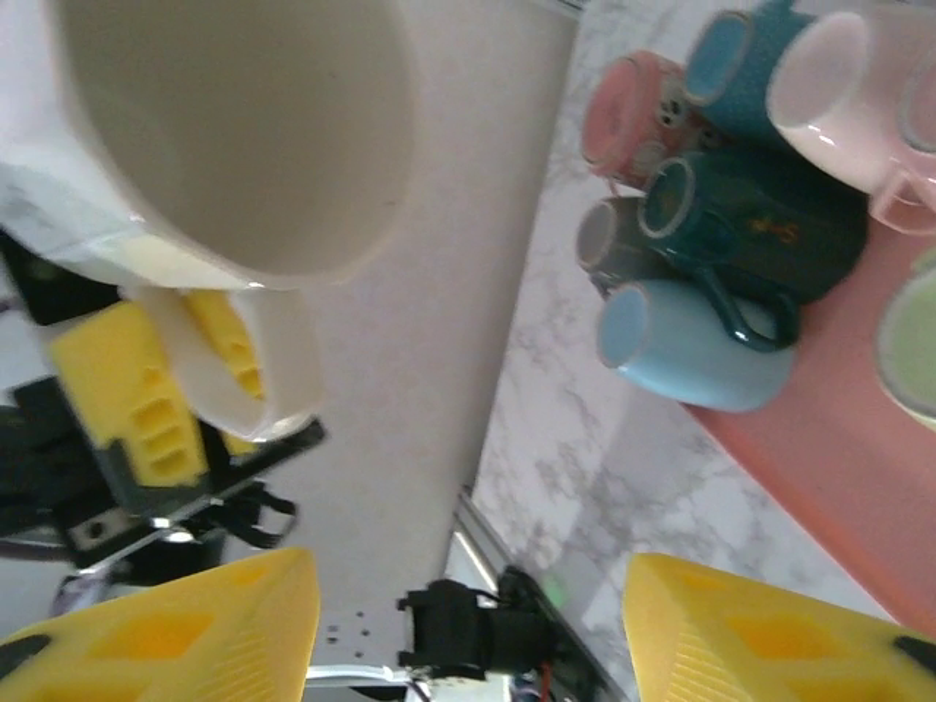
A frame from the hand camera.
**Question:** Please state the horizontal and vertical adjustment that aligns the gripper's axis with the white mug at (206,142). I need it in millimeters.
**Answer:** 77 millimeters left, 59 millimeters up.

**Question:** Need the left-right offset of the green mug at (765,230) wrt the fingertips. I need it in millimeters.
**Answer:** 161 millimeters right.

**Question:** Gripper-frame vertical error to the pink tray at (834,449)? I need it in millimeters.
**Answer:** 114 millimeters down.

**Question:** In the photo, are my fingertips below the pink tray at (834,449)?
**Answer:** Yes.

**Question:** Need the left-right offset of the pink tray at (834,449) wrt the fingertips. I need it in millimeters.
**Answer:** 207 millimeters right.

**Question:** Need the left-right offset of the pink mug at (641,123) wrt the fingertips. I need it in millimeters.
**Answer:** 109 millimeters right.

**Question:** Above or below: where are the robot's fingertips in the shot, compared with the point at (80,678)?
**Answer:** Above.

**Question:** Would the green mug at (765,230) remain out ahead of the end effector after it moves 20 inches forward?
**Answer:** No.

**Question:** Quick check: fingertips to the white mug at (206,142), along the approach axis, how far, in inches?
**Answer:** About 4.1 inches.

